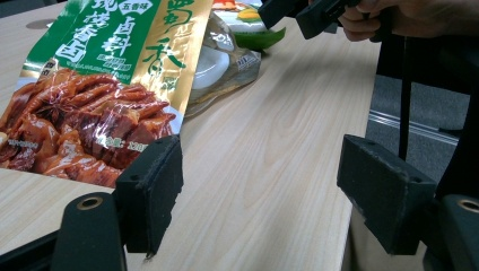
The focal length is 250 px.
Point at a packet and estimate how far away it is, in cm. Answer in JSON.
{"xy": [98, 102], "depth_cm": 21.0}
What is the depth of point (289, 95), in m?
0.274
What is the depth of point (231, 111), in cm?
25.0
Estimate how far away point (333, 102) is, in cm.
26.9
